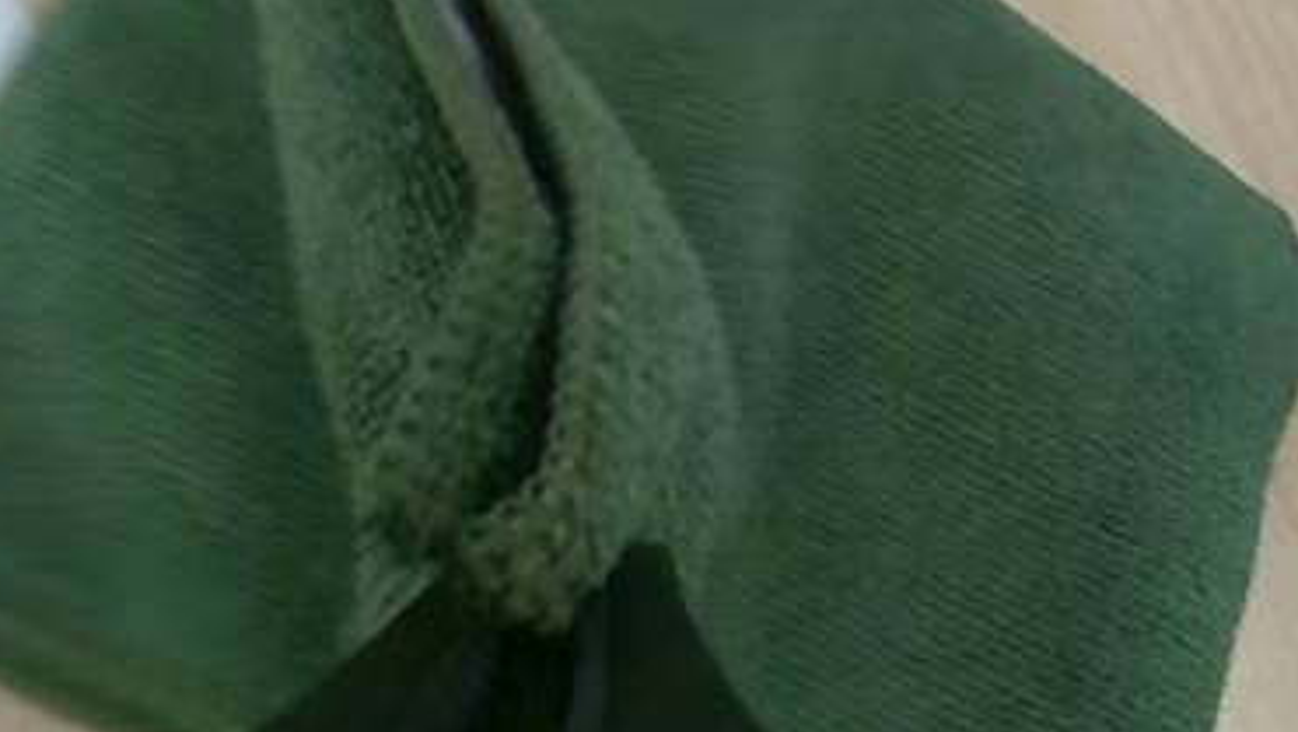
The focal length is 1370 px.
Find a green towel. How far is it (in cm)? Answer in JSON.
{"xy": [519, 337], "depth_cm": 12.6}
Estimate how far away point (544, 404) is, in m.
0.126
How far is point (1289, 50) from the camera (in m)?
0.285
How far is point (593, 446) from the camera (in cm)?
12.1
